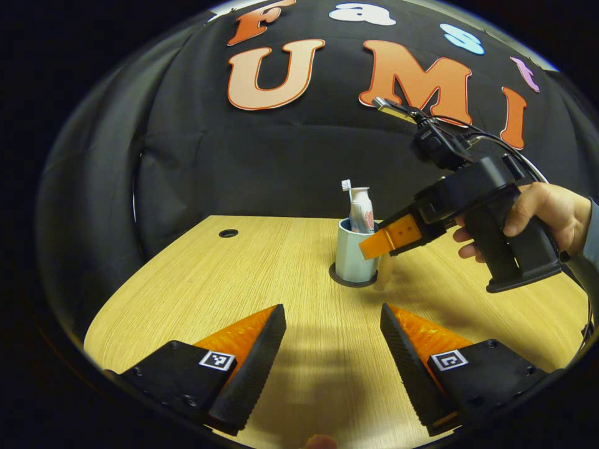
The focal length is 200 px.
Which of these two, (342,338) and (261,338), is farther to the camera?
(342,338)

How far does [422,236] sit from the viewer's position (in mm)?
175

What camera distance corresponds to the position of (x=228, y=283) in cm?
35.8

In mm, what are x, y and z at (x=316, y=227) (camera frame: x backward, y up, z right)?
(-595, -9, 51)

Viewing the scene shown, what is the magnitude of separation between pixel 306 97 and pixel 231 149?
0.964 ft

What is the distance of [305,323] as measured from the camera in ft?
0.876

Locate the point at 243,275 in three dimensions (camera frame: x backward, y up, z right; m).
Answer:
(-0.381, -0.115, -0.116)

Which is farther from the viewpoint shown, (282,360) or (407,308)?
(407,308)

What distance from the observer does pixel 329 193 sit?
0.615m

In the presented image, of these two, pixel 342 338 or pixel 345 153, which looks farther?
pixel 345 153

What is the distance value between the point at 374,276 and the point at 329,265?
0.325 feet

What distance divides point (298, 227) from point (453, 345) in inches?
21.23

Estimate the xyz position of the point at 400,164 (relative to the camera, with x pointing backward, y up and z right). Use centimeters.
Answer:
(-53.3, 21.4, 30.2)

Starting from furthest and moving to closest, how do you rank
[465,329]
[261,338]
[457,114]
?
[457,114], [465,329], [261,338]

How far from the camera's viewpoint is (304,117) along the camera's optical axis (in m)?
0.505

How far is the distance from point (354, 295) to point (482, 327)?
25.6cm

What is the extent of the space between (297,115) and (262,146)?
0.150 m

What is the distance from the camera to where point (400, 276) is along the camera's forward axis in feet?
1.165

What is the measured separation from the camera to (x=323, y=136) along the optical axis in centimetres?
52.8

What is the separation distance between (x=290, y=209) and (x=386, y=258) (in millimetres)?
427

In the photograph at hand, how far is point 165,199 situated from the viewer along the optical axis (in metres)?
0.560

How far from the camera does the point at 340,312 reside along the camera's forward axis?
0.283 meters

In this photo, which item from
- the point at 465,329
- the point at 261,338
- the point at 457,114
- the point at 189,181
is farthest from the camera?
the point at 189,181
